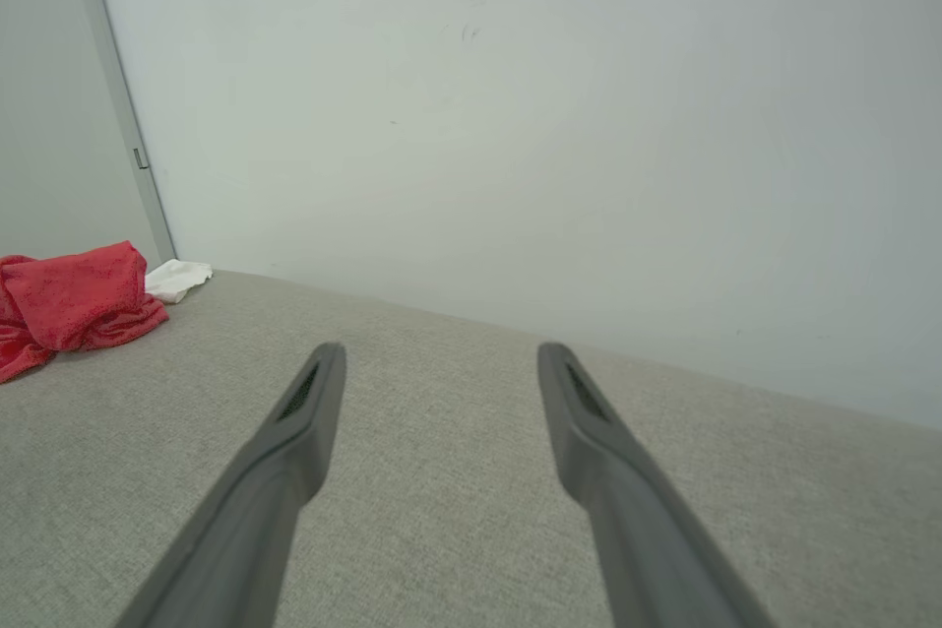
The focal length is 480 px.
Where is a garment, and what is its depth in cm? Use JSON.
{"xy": [28, 310], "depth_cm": 35.6}
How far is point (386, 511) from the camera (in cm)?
23.4
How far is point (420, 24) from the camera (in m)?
0.53
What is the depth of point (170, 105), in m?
0.79
